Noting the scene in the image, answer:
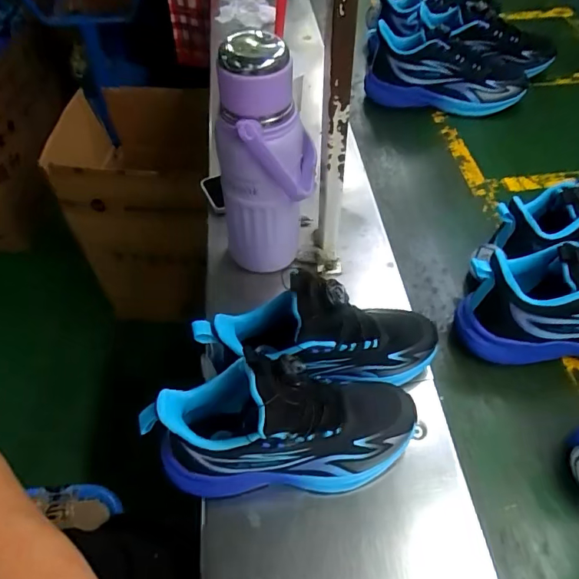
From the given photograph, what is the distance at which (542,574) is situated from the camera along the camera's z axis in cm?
40.6

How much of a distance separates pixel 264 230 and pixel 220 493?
0.27 m

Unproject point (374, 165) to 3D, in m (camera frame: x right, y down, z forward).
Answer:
(0.136, -0.199, 0.764)

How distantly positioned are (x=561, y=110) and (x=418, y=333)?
2.663ft

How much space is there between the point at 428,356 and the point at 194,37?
133.7 cm

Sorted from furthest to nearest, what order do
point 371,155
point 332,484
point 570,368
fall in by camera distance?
point 371,155, point 570,368, point 332,484

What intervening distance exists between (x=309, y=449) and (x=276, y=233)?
24.5 centimetres

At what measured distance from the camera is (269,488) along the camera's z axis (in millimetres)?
434

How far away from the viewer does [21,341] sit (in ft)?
5.14

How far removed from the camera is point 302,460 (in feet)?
1.29

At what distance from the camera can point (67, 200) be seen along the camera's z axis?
44.11 inches

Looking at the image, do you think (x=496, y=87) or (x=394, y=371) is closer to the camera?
(x=394, y=371)

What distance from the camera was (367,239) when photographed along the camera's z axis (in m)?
0.64

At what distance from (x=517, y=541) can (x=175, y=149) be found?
127.1cm

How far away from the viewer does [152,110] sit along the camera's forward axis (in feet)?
4.33

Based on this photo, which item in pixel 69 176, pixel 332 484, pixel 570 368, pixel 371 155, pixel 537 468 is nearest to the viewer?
pixel 332 484

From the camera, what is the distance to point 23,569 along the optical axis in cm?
23.9

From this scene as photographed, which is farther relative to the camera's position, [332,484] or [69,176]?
[69,176]

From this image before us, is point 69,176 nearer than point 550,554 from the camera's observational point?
No

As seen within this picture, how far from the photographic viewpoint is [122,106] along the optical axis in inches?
52.62

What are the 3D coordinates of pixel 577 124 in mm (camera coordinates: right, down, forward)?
(611, -351, 1010)

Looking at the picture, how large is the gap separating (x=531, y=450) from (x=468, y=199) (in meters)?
0.38

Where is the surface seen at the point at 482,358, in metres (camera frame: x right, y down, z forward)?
(0.219, 0.079, 0.540)
